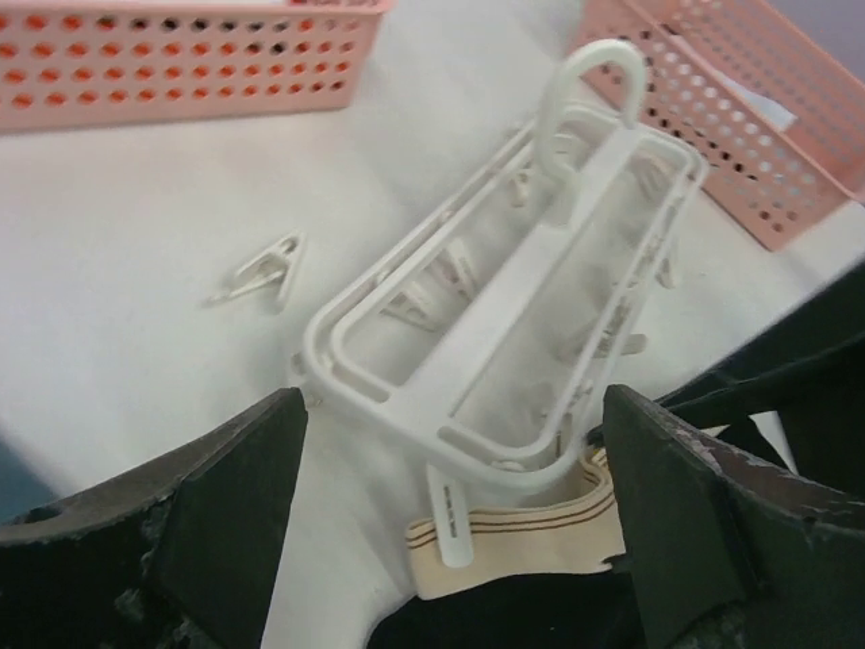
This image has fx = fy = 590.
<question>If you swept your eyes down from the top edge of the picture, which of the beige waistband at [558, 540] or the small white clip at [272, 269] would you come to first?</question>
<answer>The small white clip.</answer>
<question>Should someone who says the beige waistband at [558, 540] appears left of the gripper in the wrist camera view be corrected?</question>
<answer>Yes.</answer>
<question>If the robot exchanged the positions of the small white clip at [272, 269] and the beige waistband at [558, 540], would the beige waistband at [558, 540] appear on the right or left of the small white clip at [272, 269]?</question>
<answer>Left.</answer>
